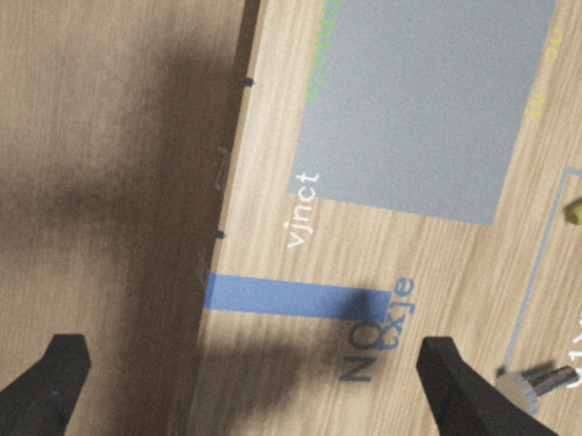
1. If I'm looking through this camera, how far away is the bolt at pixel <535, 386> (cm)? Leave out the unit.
21.1
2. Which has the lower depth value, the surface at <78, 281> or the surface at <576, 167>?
surface at <576, 167>
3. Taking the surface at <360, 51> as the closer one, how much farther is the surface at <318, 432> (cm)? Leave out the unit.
3.0
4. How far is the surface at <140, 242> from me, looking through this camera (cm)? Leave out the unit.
89.9
